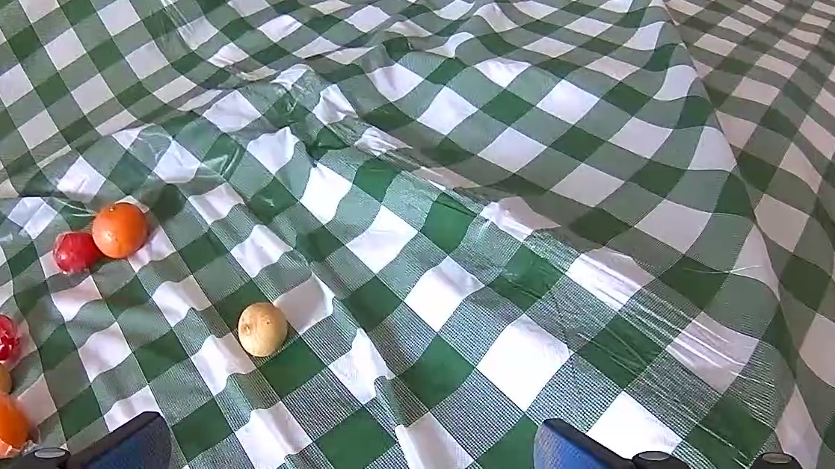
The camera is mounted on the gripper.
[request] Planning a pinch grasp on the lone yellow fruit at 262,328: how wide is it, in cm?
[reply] 2.6 cm
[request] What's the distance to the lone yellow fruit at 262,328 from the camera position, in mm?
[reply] 269 mm
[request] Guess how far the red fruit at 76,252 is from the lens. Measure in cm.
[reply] 34.2 cm
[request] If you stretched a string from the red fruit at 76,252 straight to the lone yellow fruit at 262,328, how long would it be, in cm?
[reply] 16.5 cm
